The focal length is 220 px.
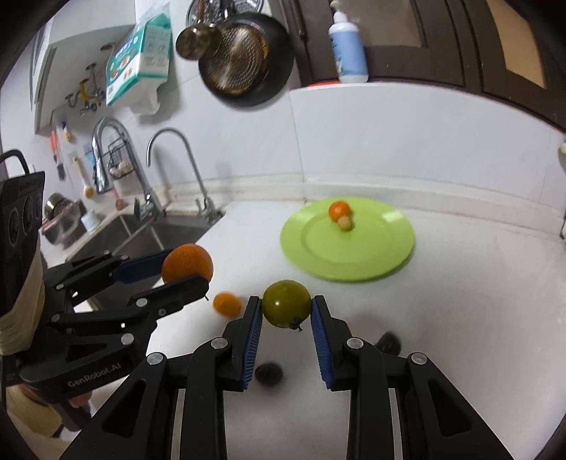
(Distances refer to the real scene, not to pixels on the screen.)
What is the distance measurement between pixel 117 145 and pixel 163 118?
1.330 feet

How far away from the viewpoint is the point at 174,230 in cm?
54.8

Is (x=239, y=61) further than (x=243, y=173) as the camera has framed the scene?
No

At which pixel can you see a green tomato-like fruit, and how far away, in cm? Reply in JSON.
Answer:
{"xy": [286, 303], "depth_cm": 10.4}

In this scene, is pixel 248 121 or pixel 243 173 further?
pixel 243 173

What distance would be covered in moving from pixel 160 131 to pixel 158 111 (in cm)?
27.4

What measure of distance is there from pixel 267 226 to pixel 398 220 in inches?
9.68

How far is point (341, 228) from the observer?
36.1 centimetres

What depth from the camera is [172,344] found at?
243 millimetres

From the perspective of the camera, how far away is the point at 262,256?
36.0 centimetres

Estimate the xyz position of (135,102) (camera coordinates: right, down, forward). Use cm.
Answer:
(-43.2, -40.6, 41.5)

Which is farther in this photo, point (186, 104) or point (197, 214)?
point (197, 214)

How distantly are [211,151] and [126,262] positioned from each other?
0.47 m

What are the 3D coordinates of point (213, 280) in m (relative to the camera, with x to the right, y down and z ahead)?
(-0.115, 0.059, 0.333)

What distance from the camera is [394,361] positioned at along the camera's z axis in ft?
0.21

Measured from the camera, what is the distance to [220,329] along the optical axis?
256 mm

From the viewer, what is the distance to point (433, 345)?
179mm

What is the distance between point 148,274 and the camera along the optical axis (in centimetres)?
14.3
